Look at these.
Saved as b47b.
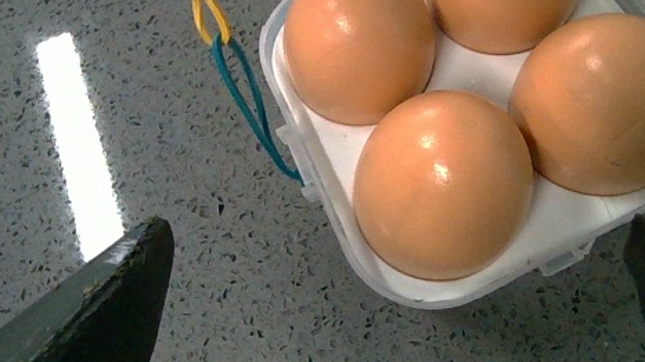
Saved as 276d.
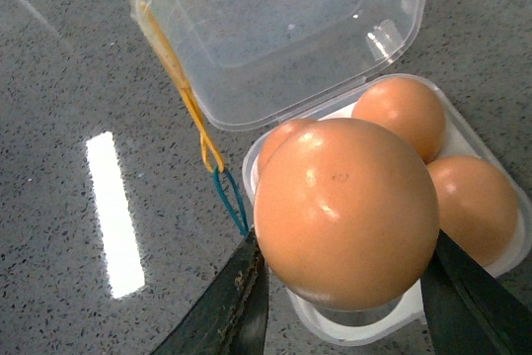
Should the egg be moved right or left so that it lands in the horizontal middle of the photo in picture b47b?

Left.

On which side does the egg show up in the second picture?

Right.

